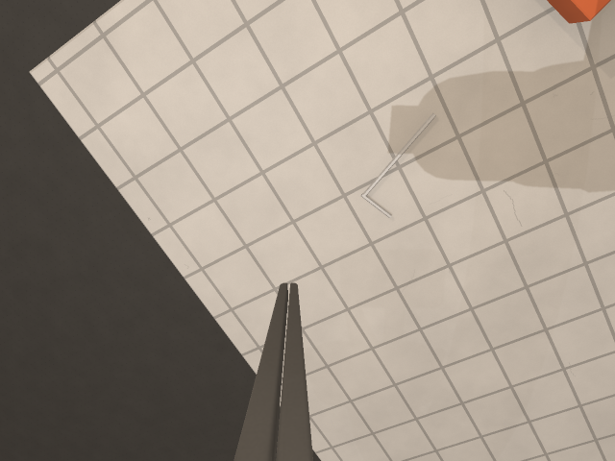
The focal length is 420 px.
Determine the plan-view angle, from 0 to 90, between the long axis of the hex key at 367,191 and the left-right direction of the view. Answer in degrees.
53

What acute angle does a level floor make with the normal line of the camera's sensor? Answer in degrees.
67

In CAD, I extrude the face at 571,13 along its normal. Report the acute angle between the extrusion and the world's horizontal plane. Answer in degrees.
0

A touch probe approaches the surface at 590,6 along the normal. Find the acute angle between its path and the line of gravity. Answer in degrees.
0

